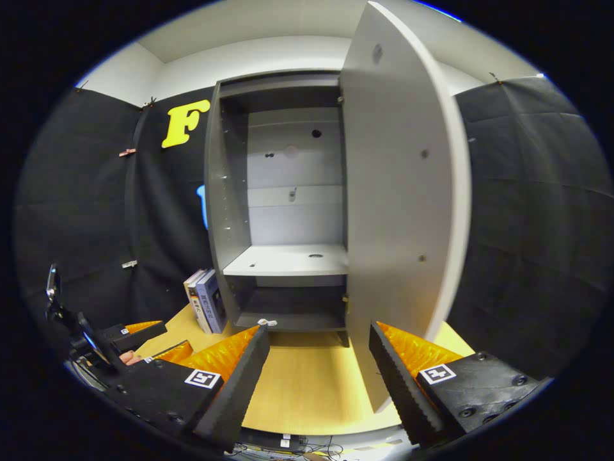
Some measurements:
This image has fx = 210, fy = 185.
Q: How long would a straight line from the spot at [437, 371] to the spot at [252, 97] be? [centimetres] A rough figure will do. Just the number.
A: 72
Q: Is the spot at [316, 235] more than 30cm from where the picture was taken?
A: yes
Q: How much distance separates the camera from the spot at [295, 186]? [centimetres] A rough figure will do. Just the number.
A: 69
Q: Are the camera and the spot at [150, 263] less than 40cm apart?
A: no
